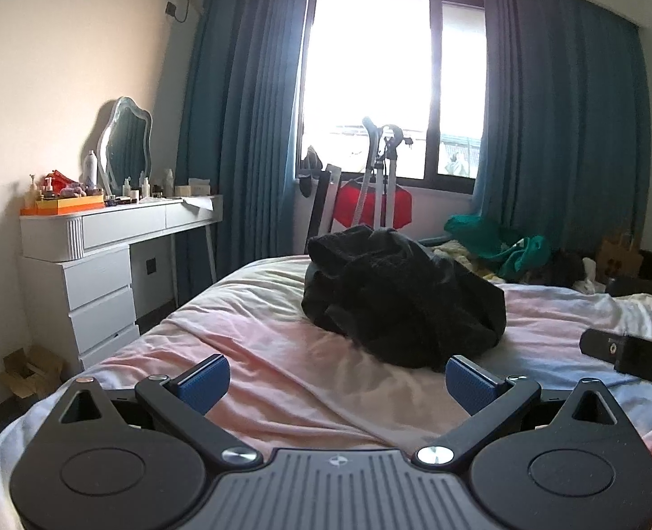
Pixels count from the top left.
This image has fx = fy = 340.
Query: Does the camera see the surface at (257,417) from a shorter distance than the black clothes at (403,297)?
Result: yes
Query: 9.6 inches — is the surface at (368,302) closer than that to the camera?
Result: no
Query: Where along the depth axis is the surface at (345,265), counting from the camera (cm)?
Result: Somewhere near 53 centimeters.
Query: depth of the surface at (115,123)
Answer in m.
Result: 1.40 meters or so.
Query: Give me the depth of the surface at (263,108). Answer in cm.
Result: Approximately 193 centimeters.
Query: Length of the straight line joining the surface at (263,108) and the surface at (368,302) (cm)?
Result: About 183 centimeters apart.
